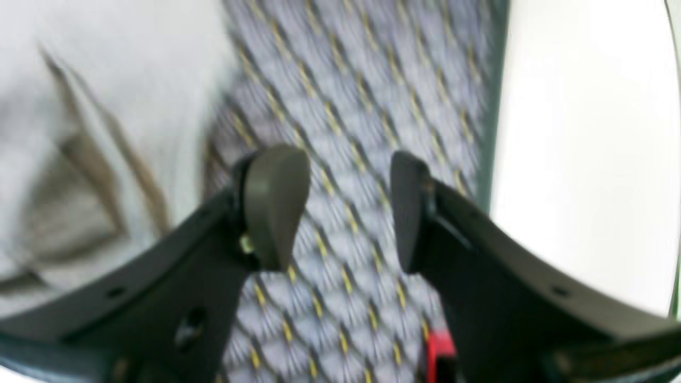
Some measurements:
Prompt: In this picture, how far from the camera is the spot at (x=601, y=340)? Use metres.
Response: Around 0.043 metres

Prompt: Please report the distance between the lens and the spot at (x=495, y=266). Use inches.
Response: Around 2.5 inches

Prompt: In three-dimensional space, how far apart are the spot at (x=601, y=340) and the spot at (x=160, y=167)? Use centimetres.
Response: Around 21.1 centimetres

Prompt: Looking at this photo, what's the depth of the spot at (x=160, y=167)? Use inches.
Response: Around 7.2 inches

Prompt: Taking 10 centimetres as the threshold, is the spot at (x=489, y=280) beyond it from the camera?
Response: Nope

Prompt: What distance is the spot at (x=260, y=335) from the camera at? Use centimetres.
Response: Around 19.0 centimetres

